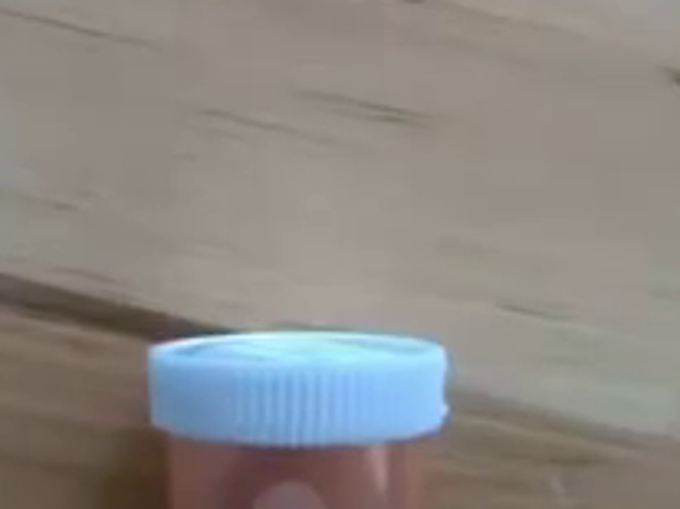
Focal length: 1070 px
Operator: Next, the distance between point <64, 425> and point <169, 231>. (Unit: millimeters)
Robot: 21 millimeters
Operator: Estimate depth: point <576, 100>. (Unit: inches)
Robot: 4.4 inches
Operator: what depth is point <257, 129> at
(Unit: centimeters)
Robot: 10.4 centimeters
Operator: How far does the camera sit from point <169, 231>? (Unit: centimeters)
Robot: 10.2 centimeters
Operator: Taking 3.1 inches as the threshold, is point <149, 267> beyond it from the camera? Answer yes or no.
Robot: yes
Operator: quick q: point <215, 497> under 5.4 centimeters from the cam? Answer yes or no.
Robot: no
